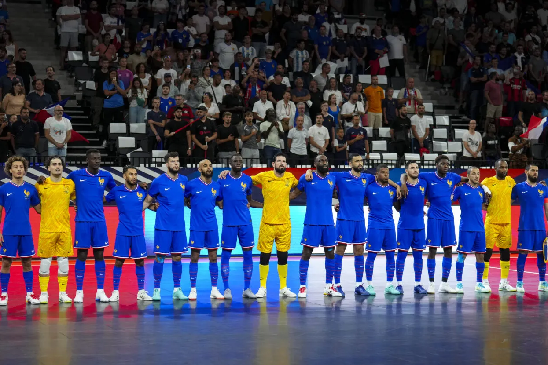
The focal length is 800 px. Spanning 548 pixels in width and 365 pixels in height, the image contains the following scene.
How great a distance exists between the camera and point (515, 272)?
1681 centimetres

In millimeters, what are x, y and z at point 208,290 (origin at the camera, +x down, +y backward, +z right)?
(1874, -13928, -1137)

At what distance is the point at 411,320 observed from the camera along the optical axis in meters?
11.2

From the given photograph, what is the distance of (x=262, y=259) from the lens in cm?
1336

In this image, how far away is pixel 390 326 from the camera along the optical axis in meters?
10.7

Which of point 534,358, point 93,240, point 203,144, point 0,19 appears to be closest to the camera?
point 534,358

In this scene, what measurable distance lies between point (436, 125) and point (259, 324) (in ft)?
48.2

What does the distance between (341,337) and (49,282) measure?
22.9 ft

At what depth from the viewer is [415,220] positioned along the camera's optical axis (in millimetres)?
13920

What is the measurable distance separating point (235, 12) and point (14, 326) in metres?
16.0

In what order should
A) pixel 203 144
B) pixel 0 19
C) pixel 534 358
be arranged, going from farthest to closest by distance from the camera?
pixel 0 19
pixel 203 144
pixel 534 358

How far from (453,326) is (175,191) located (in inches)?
192

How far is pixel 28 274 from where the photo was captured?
12.4 meters

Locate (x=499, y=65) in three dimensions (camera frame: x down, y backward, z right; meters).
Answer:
(-3.85, -26.19, 7.40)

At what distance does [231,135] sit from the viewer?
64.5 feet

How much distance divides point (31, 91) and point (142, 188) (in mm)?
10925

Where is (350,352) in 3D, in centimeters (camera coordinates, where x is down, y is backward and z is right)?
(193, -906, 87)

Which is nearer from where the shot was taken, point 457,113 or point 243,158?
point 243,158

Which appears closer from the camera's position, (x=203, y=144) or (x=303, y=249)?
(x=303, y=249)

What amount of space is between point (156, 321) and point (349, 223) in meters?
4.10

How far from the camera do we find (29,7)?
1036 inches

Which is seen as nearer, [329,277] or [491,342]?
[491,342]

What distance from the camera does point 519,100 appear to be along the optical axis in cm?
2510
